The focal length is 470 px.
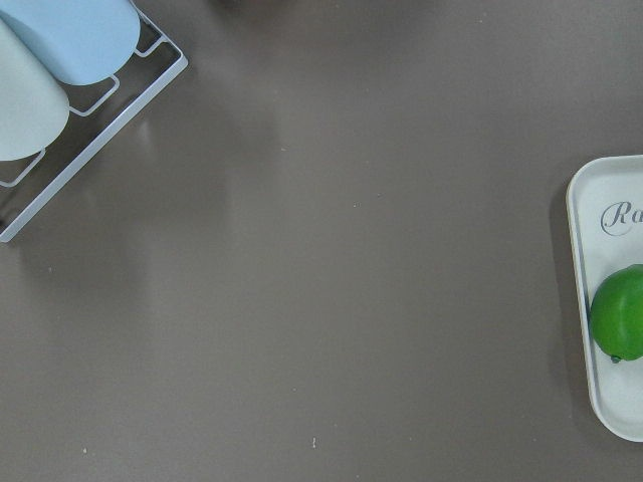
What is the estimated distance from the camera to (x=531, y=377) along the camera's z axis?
1.214 feet

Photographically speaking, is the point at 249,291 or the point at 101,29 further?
the point at 249,291

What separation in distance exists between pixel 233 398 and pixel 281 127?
0.230 meters

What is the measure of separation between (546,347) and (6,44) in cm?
42.9

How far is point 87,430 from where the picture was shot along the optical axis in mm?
383

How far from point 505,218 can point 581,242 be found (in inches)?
2.44

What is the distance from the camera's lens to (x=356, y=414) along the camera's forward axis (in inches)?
14.72

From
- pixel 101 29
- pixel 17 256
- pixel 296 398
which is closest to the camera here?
pixel 101 29

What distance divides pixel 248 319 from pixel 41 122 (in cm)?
20.7

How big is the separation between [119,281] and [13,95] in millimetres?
165

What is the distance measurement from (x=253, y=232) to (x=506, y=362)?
231 mm

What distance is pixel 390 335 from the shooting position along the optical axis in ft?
1.244

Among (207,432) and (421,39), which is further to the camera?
(421,39)

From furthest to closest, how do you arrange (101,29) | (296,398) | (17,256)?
(17,256), (296,398), (101,29)

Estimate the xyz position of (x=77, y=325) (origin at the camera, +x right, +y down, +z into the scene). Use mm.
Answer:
(-205, 69, 393)

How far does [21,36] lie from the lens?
28.6 cm

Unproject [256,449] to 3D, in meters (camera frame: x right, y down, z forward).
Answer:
(-0.052, 0.165, 0.375)

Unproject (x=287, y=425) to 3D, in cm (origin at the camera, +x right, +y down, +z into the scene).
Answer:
(-2.7, 14.6, 37.5)

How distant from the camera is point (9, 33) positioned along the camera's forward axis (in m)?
0.278

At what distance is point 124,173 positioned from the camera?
0.406 m

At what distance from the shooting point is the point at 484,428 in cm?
36.8

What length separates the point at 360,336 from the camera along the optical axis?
0.380m
